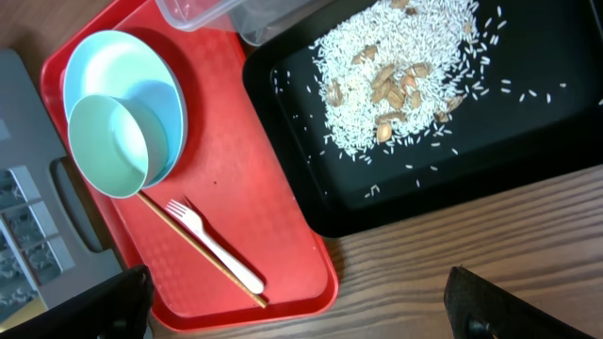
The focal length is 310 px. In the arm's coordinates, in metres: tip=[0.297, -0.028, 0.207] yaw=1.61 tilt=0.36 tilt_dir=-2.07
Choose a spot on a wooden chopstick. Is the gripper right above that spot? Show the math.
Wooden chopstick: at (231, 277)
Spot straight below the gripper: (368, 153)
Error right in the image: about -0.159 m
Error up in the image: about -0.169 m
Image right, in the arm's axes = (cos(yaw), sin(yaw)) = (cos(1.61), sin(1.61)) = (-0.039, 0.999)
Image up, in the arm's axes = (-sin(yaw), cos(yaw)) = (-0.999, -0.039)
Move = error right * image right + error up * image up = -0.159 * (-0.039, 0.999) + (-0.169) * (-0.999, -0.039) = (0.175, -0.152) m
Target = tip + move = (0.297, -0.028) + (0.175, -0.152) = (0.472, -0.180) m
Length of the move = sqrt(0.175^2 + (-0.152)^2) = 0.232 m
Lined up (within 0.02 m)? 0.232 >= 0.02, so no
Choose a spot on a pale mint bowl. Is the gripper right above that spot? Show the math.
Pale mint bowl: at (118, 140)
Spot straight below the gripper: (368, 153)
Error right in the image: about -0.314 m
Error up in the image: about -0.005 m (as if seen from straight overhead; perspective puts the point's pixel above the landing spot)
Image right, in the arm's axes = (cos(yaw), sin(yaw)) = (cos(1.61), sin(1.61)) = (-0.039, 0.999)
Image up, in the arm's axes = (-sin(yaw), cos(yaw)) = (-0.999, -0.039)
Move = error right * image right + error up * image up = -0.314 * (-0.039, 0.999) + (-0.005) * (-0.999, -0.039) = (0.017, -0.313) m
Target = tip + move = (0.297, -0.028) + (0.017, -0.313) = (0.314, -0.341) m
Length of the move = sqrt(0.017^2 + (-0.313)^2) = 0.313 m
Lined up (within 0.02 m)? 0.313 >= 0.02, so no
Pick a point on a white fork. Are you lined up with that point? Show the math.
White fork: at (183, 213)
Spot straight below the gripper: (368, 153)
Error right in the image: about -0.224 m
Error up in the image: about -0.092 m
Image right, in the arm's axes = (cos(yaw), sin(yaw)) = (cos(1.61), sin(1.61)) = (-0.039, 0.999)
Image up, in the arm's axes = (-sin(yaw), cos(yaw)) = (-0.999, -0.039)
Move = error right * image right + error up * image up = -0.224 * (-0.039, 0.999) + (-0.092) * (-0.999, -0.039) = (0.101, -0.220) m
Target = tip + move = (0.297, -0.028) + (0.101, -0.220) = (0.398, -0.248) m
Length of the move = sqrt(0.101^2 + (-0.220)^2) = 0.242 m
Lined up (within 0.02 m)? 0.242 >= 0.02, so no
